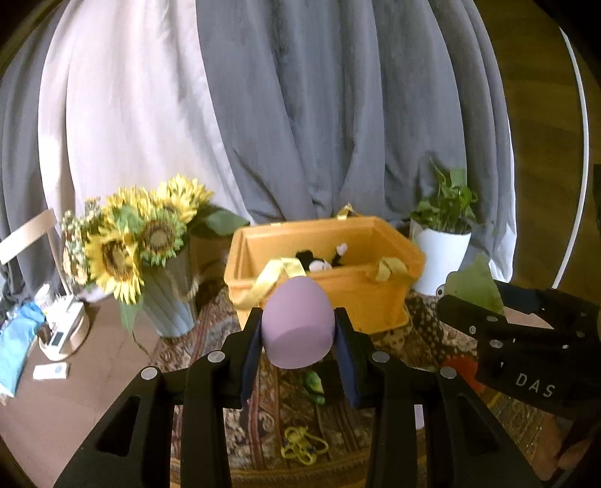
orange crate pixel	(x=357, y=296)
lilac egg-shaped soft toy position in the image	(x=297, y=323)
